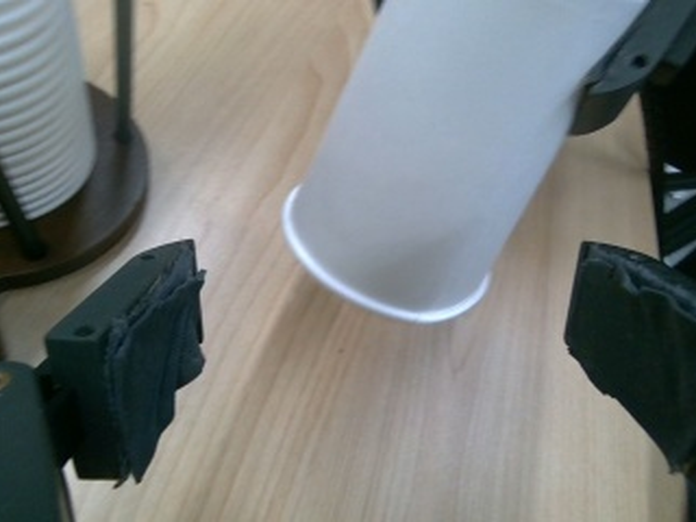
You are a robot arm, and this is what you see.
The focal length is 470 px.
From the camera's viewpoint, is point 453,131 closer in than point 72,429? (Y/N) N
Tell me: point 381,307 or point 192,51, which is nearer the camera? point 381,307
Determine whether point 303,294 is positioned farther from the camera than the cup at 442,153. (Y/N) Y
